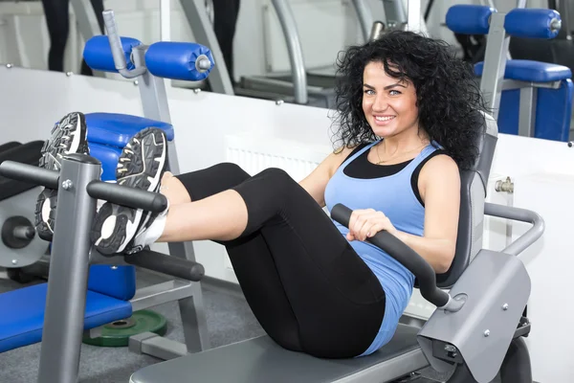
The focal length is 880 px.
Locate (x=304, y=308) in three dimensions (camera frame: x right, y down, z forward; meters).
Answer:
(0.04, 0.27, 2.01)

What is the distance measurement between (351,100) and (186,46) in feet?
1.63

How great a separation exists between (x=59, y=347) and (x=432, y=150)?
0.99 meters

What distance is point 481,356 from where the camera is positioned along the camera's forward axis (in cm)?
191

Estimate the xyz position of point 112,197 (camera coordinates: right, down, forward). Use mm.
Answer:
(-341, 12, 1726)

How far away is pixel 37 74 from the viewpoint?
174 inches

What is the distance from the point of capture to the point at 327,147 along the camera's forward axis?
3.21 metres

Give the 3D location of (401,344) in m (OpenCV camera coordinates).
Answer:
(0.27, 0.37, 2.12)

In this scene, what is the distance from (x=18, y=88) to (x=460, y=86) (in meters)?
2.95

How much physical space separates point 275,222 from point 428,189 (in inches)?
15.5

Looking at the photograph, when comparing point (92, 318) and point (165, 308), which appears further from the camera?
point (165, 308)

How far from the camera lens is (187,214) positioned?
1.78m

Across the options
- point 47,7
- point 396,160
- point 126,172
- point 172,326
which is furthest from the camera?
point 47,7

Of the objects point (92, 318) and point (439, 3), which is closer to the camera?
point (92, 318)

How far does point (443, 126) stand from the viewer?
2.16m

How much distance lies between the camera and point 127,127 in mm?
2555

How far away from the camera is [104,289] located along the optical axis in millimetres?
2547

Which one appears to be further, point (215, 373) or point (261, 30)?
point (261, 30)

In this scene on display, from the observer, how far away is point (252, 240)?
2012 millimetres

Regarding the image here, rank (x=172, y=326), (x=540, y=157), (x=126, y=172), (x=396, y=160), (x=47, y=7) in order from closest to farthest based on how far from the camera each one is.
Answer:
1. (x=126, y=172)
2. (x=396, y=160)
3. (x=540, y=157)
4. (x=172, y=326)
5. (x=47, y=7)

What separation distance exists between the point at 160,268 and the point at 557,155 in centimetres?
151

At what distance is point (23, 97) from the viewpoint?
4.50m

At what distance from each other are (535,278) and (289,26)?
1510 millimetres
